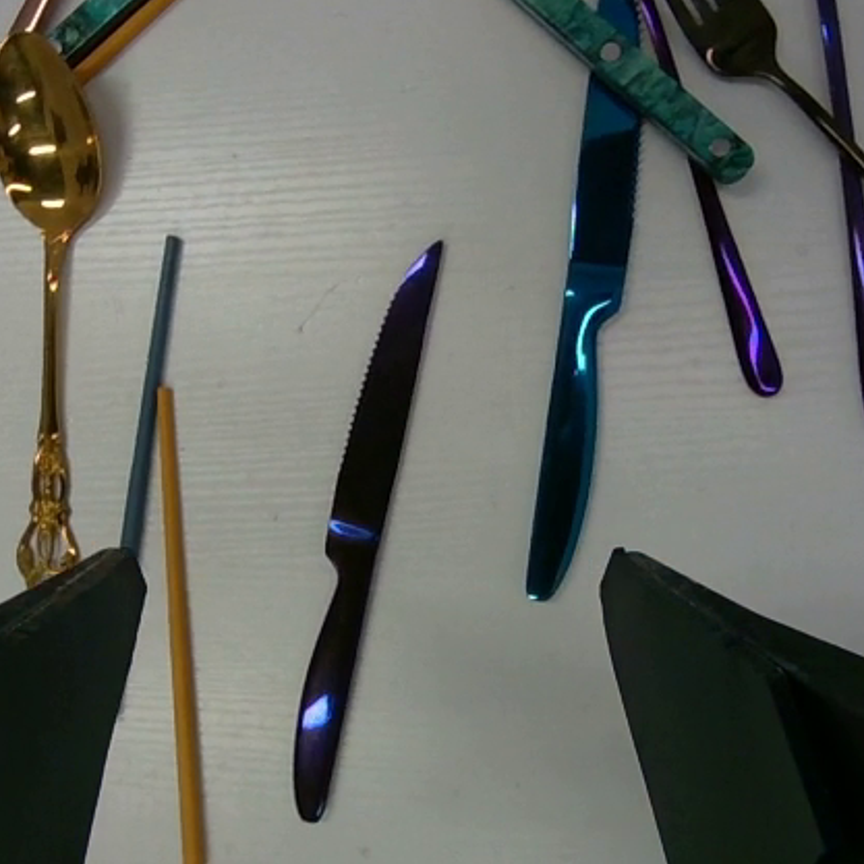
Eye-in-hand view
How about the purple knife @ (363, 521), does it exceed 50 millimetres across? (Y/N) N
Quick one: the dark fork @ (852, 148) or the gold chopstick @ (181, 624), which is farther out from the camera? The gold chopstick is further.
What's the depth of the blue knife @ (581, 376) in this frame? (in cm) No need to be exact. I'd say 27 centimetres.
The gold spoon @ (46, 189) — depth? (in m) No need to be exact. Roughly 0.29 metres.
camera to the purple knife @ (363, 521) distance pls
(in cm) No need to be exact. Roughly 29 centimetres from the viewpoint.
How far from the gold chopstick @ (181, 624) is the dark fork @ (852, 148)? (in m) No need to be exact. Around 0.28 metres.
